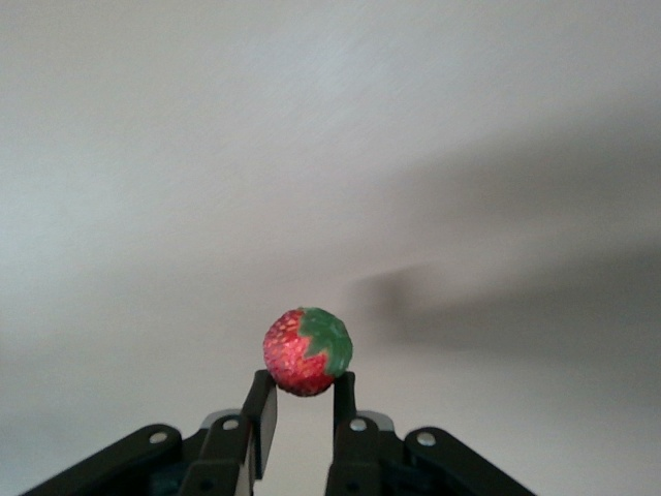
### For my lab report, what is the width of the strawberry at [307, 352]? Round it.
approximately 3cm

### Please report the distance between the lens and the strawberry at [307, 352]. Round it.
approximately 15cm

